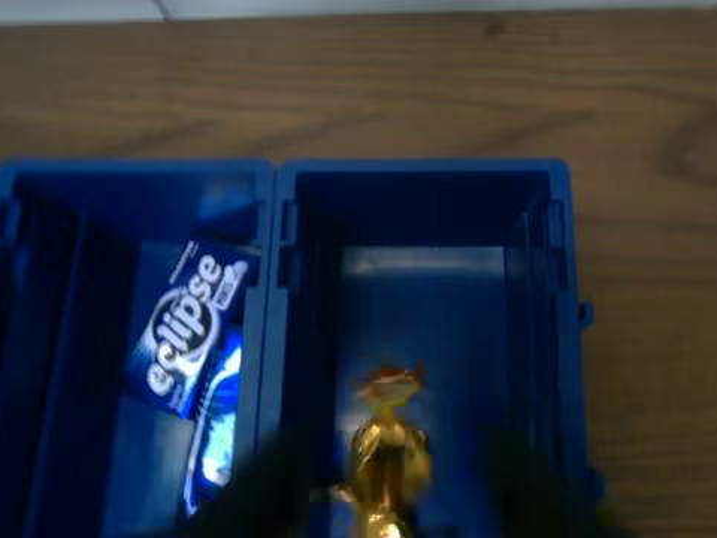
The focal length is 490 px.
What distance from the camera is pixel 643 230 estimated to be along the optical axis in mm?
236

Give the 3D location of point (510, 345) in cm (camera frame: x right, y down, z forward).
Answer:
(7.0, 3.6, 22.1)

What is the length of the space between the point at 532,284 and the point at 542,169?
43 mm

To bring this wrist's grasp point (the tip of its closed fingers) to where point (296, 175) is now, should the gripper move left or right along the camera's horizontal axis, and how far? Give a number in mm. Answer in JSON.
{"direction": "left", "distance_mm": 30}

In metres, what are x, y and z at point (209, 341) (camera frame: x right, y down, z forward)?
(-0.062, 0.031, 0.213)

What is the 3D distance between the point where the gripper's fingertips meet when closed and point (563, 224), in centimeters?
9.5

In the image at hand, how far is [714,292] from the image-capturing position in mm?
225

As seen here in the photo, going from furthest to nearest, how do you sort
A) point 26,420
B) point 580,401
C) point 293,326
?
point 26,420 → point 293,326 → point 580,401

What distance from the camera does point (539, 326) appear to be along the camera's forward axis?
0.17 metres

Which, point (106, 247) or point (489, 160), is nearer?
point (489, 160)

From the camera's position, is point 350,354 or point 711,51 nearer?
point 350,354

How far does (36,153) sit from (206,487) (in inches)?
8.23

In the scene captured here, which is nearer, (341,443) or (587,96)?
(341,443)

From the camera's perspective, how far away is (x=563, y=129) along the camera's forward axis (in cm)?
25.5

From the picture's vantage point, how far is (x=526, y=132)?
0.26 metres

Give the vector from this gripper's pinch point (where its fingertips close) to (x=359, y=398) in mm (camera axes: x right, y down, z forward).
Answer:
(-8, 28, 128)

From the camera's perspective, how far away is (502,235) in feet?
0.73

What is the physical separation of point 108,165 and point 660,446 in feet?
0.85

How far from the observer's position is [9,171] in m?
0.18

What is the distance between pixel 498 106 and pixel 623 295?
4.70 inches

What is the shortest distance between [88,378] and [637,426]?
245 millimetres

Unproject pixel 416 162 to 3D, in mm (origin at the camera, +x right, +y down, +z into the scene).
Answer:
(20, -37, 169)

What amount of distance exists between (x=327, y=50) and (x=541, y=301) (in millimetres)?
195

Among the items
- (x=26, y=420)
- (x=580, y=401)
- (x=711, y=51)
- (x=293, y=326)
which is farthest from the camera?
(x=711, y=51)

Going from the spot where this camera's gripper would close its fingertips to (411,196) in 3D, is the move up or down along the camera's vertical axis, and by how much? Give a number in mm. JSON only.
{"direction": "up", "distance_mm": 59}

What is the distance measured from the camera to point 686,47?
0.26 meters

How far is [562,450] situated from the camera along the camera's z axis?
140mm
